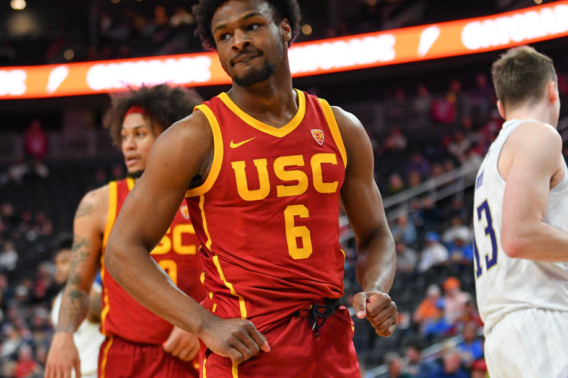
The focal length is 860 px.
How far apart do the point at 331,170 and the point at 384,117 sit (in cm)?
2028

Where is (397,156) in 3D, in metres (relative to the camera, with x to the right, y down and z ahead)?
(2.70, -0.77, 20.33)

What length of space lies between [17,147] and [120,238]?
25917 mm

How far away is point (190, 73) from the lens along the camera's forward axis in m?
25.7

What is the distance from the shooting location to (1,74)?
27958mm

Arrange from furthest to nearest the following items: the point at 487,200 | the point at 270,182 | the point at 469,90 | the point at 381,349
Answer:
the point at 469,90
the point at 381,349
the point at 487,200
the point at 270,182

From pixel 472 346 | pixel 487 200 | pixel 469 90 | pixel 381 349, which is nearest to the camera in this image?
pixel 487 200

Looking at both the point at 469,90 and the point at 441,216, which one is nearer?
the point at 441,216

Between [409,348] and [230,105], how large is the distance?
27.6 feet

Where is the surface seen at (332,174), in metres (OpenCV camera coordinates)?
(0.17, -0.05, 2.91)

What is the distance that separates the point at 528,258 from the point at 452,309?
8503 mm

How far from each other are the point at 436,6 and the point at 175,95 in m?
21.5

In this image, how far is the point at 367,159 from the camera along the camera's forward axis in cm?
315

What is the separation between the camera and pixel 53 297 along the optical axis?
18.5m

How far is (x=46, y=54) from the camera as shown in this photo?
3007 cm

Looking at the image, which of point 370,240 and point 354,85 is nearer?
point 370,240

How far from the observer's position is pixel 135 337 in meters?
4.16

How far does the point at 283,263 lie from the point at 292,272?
43mm

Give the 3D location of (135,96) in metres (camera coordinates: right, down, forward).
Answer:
(-0.79, -0.50, 4.65)

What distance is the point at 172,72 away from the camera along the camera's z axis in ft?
84.6

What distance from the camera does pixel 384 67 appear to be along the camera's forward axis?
79.8ft

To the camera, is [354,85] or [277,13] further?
[354,85]

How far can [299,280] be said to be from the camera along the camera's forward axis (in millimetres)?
2786
